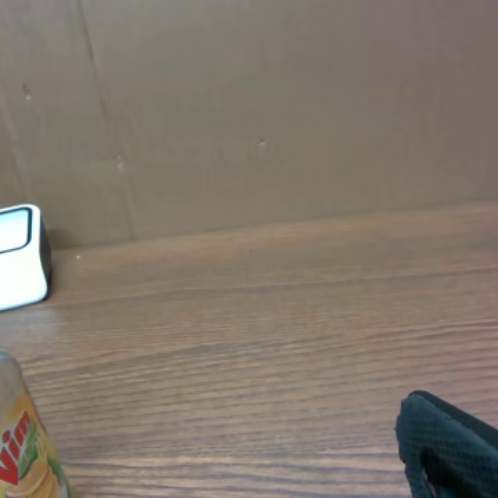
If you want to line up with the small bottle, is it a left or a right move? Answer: The answer is left.
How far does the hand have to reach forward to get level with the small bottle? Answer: Still 7.7 cm.
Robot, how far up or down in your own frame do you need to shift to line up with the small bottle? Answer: Move 11.0 cm down.
